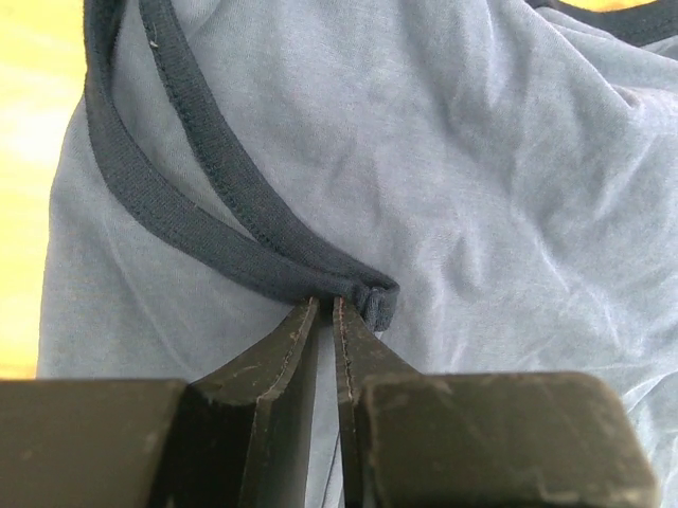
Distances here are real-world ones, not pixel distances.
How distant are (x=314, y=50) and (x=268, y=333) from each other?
0.090 meters

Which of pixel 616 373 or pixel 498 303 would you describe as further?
pixel 616 373

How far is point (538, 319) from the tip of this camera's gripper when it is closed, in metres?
0.092

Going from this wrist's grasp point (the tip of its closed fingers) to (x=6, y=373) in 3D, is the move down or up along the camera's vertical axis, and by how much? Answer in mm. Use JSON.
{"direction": "down", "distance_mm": 19}

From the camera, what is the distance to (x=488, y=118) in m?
0.149

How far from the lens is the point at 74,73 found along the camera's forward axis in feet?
0.390

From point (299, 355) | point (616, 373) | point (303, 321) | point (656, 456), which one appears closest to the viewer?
point (656, 456)

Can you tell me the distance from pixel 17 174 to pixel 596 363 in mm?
236

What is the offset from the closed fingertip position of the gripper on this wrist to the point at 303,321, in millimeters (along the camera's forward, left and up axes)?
(-27, 5, -2)

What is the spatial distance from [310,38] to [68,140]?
0.263 feet

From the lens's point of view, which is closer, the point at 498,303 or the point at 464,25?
the point at 464,25

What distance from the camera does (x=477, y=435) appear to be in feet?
0.111

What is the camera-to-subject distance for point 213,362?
87 mm

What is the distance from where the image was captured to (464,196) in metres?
0.156

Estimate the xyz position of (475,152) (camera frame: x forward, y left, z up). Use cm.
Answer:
(15.5, -5.0, 4.0)

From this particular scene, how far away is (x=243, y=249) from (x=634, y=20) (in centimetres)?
17.0

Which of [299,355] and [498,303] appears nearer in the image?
[299,355]

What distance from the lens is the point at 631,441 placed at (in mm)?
31

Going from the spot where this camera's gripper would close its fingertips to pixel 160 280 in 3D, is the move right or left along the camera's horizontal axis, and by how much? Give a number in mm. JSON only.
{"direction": "left", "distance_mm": 54}

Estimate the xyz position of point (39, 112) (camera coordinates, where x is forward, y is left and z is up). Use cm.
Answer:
(11.9, 8.7, 4.3)

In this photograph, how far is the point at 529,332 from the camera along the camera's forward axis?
6.90 inches

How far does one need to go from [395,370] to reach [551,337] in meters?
0.126

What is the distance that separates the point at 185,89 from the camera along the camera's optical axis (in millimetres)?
124

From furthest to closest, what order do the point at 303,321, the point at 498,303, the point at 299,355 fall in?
the point at 498,303 > the point at 303,321 > the point at 299,355

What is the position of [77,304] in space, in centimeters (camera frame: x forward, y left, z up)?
(13.3, 8.5, -1.4)

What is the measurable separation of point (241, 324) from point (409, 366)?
0.079 metres

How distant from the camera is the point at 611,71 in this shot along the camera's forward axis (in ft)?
0.522
